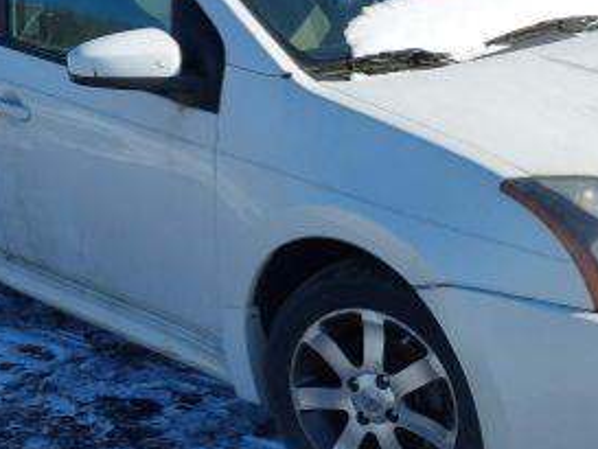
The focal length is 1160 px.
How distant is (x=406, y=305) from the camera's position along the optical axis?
2.87 m

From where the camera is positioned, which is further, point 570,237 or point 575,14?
point 575,14

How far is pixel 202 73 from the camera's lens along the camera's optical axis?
11.0ft

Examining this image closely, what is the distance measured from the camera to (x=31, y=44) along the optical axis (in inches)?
158

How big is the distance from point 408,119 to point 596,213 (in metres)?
0.56

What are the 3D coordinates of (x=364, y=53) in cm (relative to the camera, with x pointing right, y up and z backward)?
(19, 49, -333)

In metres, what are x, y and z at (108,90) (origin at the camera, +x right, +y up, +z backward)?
(-0.58, 0.41, -3.64)

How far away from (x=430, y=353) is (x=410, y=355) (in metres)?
0.10

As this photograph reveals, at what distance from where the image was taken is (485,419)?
9.12 ft

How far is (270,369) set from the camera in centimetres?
328

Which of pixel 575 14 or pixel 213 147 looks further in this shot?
pixel 575 14

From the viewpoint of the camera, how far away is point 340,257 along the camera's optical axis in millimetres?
3123

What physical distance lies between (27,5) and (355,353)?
1821mm

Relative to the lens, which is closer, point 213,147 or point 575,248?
point 575,248

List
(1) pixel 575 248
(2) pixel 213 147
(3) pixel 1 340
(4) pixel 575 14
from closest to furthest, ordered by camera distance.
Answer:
(1) pixel 575 248 < (2) pixel 213 147 < (4) pixel 575 14 < (3) pixel 1 340

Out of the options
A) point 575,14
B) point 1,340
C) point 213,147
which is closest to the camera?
point 213,147

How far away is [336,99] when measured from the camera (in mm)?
3068

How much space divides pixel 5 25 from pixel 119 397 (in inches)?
53.2

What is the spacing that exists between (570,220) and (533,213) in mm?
86

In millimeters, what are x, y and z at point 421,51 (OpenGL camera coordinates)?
(360, 507, -3388)

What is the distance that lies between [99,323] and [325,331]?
1098 millimetres

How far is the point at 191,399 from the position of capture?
3974 mm

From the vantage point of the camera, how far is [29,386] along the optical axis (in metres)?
4.17
